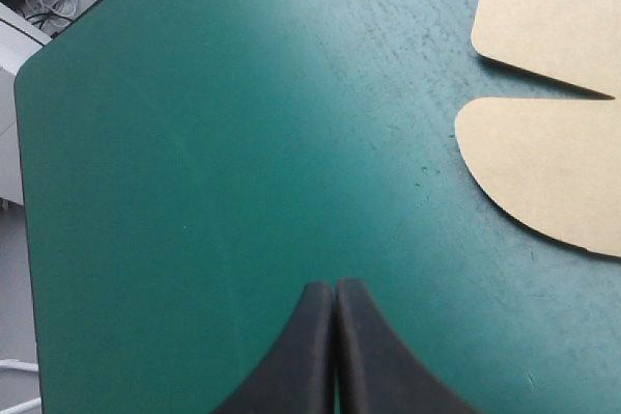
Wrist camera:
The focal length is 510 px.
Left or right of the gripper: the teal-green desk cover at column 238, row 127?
left

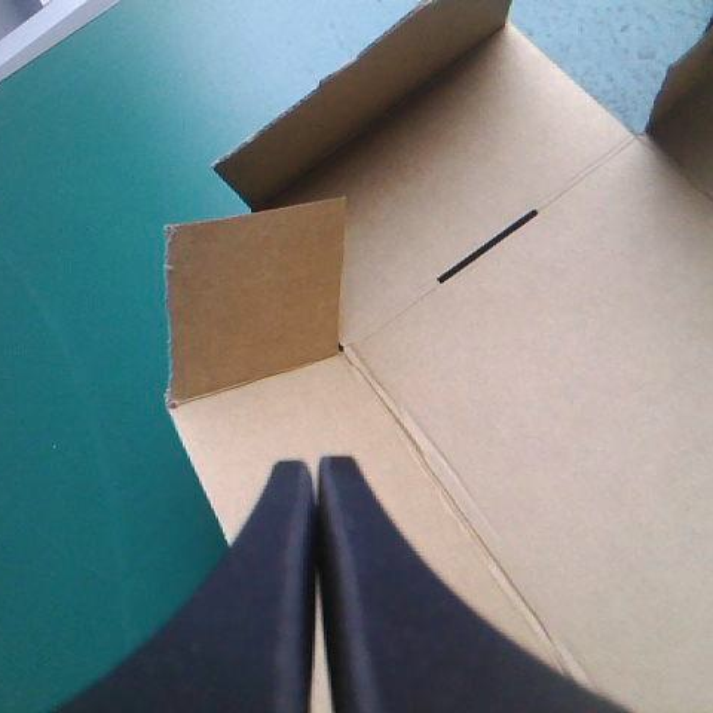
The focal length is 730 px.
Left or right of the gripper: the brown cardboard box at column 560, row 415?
right

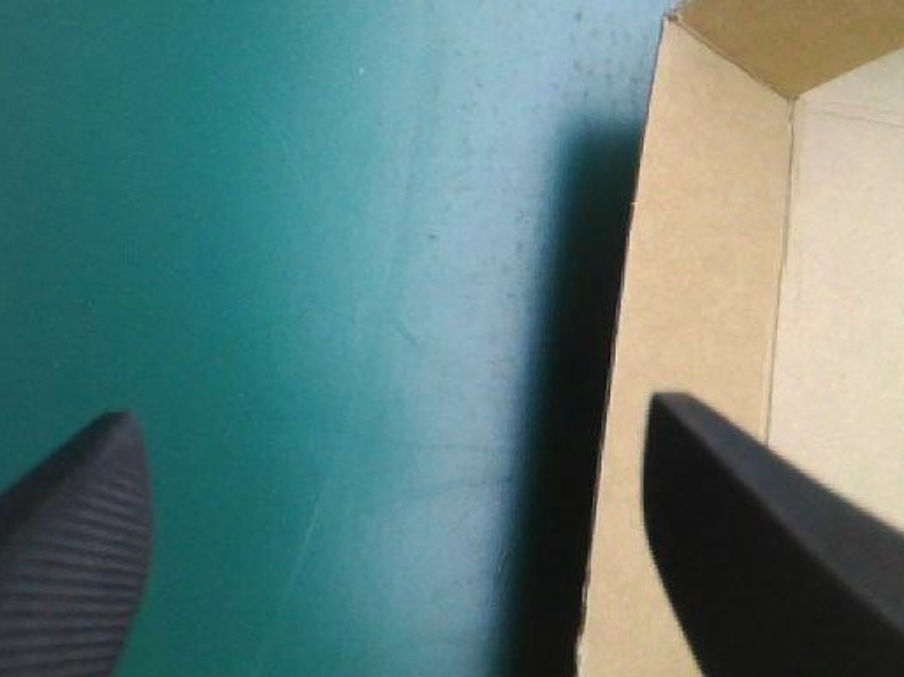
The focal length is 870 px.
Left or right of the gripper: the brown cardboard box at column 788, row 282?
right

